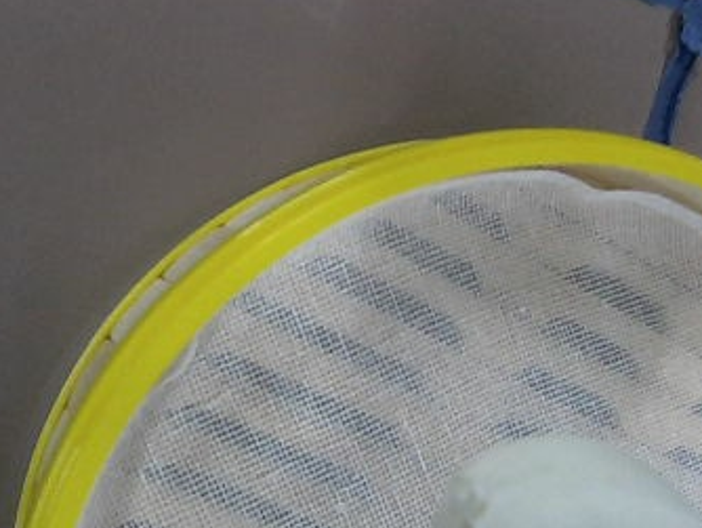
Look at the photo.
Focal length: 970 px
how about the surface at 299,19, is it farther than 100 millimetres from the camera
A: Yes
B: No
A
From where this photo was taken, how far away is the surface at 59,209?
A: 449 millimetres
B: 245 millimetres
B
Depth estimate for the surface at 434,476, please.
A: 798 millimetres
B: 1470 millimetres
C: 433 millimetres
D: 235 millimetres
D
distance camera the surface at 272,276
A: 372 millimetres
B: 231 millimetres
B
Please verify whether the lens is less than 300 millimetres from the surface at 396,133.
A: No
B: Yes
B
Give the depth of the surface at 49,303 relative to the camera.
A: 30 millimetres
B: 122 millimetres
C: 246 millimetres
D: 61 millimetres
C
